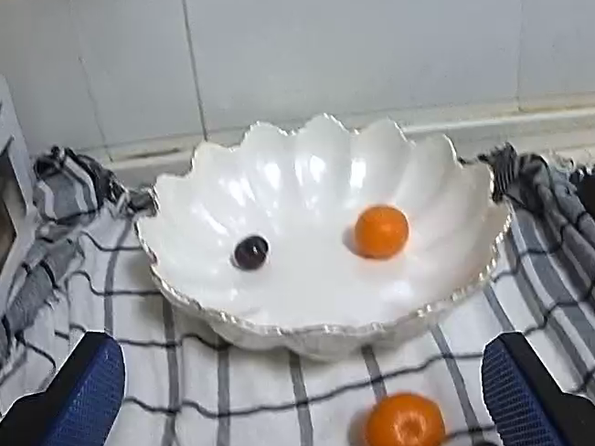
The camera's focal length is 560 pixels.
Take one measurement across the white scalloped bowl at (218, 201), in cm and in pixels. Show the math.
Actual size ≈ 26.7 cm
Edges: (149, 261), (510, 213)
Size in pixels = √((510 − 149)² + (261 − 213)²) = 364 px
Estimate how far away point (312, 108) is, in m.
0.56
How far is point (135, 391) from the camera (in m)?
0.36
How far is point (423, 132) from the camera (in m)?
0.57
